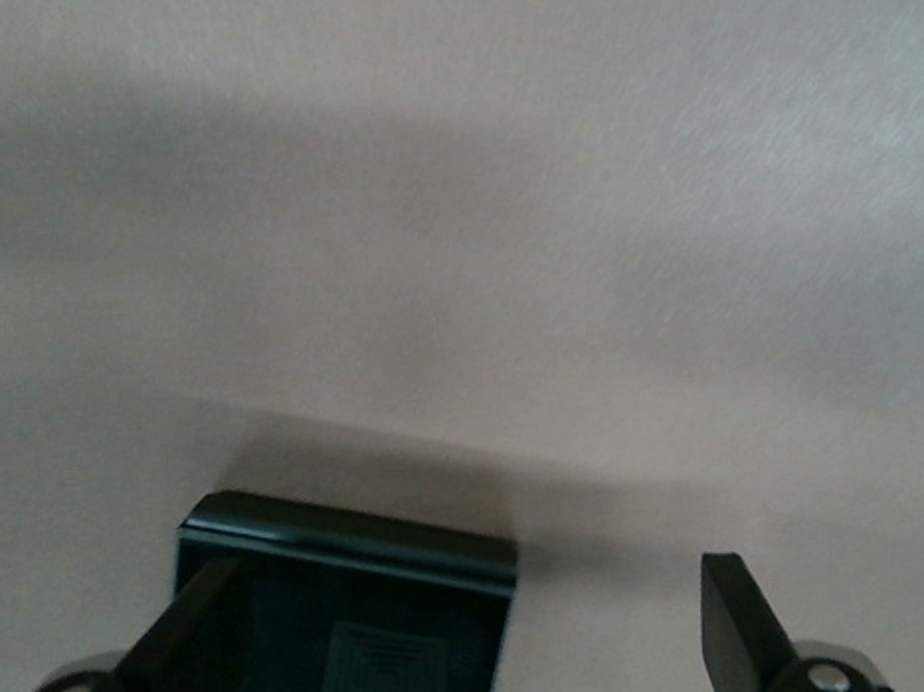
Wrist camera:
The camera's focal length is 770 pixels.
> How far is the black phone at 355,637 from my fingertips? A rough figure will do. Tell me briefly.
Distance from the claw tips to the black phone at 355,637 is estimated at 3 cm.
